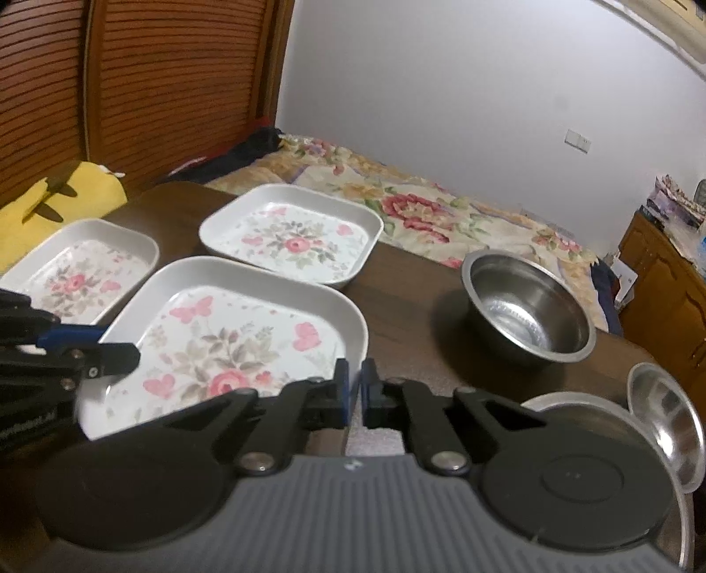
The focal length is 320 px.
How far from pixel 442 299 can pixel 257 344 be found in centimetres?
16.8

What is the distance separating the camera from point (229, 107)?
95.3 cm

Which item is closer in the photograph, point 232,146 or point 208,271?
point 208,271

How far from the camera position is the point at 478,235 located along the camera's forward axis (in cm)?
101.8

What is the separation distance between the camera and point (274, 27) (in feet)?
2.860

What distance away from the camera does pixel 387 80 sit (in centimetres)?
164.1

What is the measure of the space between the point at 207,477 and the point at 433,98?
2002 mm

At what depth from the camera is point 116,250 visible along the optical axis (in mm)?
234

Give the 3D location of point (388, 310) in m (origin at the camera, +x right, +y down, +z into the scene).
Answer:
(0.026, 0.015, 0.255)

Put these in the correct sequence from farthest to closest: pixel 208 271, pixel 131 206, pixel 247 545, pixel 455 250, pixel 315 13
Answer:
pixel 315 13, pixel 455 250, pixel 131 206, pixel 208 271, pixel 247 545

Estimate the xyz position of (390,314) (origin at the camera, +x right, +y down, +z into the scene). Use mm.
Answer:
(27, 18, 250)

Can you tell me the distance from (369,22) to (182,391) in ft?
6.891

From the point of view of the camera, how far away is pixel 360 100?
5.799 feet

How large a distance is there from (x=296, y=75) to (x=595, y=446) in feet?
7.566

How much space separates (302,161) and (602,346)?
1.084 meters

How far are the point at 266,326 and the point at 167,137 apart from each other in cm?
89.1

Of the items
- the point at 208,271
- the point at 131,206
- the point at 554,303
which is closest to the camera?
the point at 208,271

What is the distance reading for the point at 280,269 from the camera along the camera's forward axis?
0.849 ft

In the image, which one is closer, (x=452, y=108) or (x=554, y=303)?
(x=554, y=303)

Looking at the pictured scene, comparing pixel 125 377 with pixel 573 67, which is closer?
pixel 125 377

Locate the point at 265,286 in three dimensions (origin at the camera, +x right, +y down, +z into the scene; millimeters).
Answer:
(-54, -3, 195)

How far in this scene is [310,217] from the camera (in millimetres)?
333

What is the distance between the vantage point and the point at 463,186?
1.859 metres
